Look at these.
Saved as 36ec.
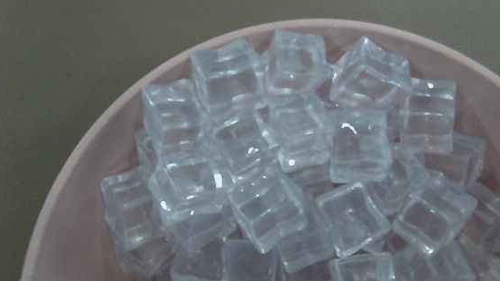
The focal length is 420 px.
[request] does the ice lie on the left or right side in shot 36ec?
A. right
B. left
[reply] A. right
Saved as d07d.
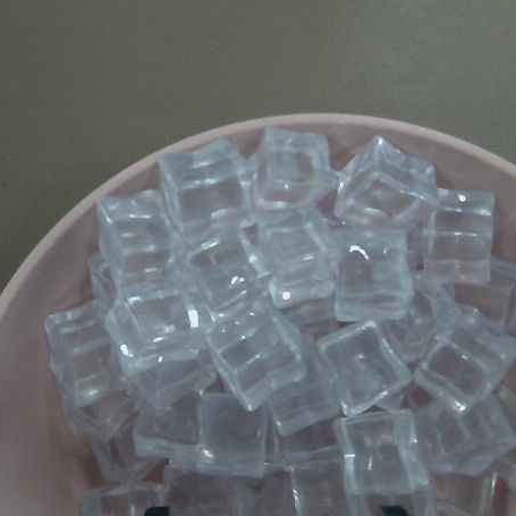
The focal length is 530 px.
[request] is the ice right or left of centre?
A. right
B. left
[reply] A. right
